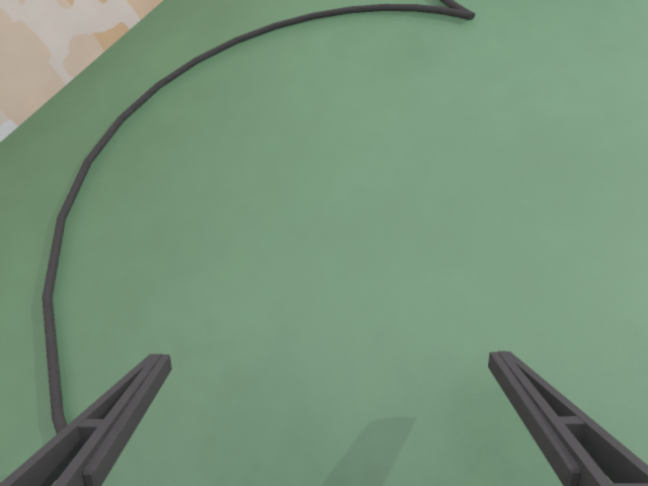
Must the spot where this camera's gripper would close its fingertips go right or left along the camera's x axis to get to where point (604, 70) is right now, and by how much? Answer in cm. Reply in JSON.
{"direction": "right", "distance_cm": 11.5}

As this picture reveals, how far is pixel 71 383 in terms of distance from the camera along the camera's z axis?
0.146 meters

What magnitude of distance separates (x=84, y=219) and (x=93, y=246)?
0.018 meters

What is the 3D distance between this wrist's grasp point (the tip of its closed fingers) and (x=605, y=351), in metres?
0.079

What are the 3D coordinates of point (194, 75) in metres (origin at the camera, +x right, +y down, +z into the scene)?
(-0.072, -0.093, 0.231)

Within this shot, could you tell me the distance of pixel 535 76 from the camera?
180 millimetres

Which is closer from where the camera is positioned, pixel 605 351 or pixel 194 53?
pixel 605 351

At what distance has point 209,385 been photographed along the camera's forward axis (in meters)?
0.136

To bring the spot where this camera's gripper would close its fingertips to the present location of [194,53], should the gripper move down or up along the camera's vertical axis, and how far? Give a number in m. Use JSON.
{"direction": "up", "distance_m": 0.141}

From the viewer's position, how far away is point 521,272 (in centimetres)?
13.5

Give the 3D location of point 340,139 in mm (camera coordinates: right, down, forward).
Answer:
(7, -46, 183)

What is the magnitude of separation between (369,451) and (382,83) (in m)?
0.156

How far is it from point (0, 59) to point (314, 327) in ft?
0.741

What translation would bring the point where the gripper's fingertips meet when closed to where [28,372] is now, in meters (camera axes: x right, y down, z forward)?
(-0.109, 0.017, 0.043)

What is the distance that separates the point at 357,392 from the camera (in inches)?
4.95

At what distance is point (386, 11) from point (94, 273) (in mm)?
196

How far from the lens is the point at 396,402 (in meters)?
0.122

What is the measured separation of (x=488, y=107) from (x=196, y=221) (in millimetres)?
131

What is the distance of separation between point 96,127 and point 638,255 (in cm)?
24.8

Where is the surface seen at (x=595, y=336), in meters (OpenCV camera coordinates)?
(0.079, 0.027, 0.121)

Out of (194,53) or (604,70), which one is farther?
(194,53)

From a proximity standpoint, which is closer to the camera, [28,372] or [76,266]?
[28,372]

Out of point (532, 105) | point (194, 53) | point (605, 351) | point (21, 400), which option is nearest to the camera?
point (605, 351)

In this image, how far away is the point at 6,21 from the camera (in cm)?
21.8

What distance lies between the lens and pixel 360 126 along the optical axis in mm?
185

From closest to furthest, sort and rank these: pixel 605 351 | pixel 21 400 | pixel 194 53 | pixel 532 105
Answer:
pixel 605 351
pixel 21 400
pixel 532 105
pixel 194 53

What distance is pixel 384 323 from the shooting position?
135mm
